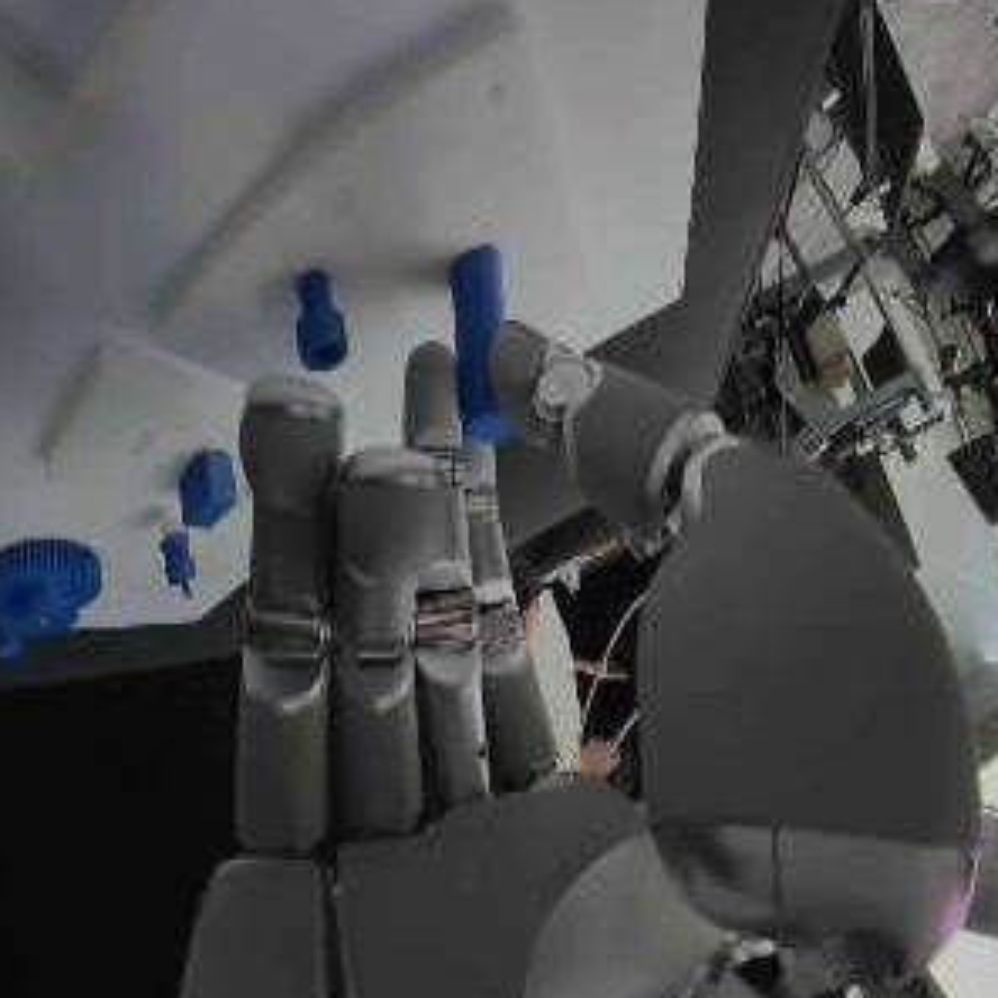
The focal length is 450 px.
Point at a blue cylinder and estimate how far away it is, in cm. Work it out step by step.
Position in the image: (325, 338)
Opposite edges: (321, 271), (321, 369)
Span in pixels = 369 − 271 = 98 px
Real span ≈ 2.2 cm
Distance = focal length × real span ÷ span in pixels = 450 × 2.2 ÷ 98 = 10.1 cm
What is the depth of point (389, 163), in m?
0.093
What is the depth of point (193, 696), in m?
0.647
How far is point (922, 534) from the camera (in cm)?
256.5
